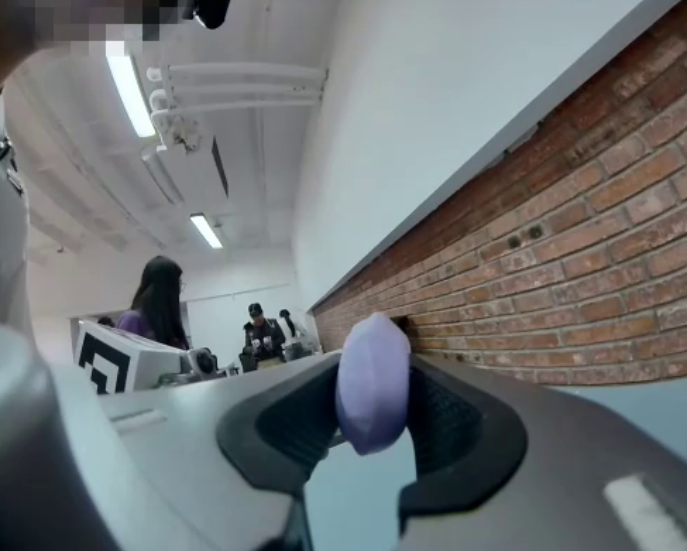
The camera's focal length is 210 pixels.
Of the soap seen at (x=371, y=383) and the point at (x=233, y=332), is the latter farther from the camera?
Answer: yes
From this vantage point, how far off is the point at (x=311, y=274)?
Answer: 9.4ft
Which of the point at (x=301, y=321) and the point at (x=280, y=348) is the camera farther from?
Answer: the point at (x=301, y=321)
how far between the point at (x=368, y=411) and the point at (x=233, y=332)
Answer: 15.1ft
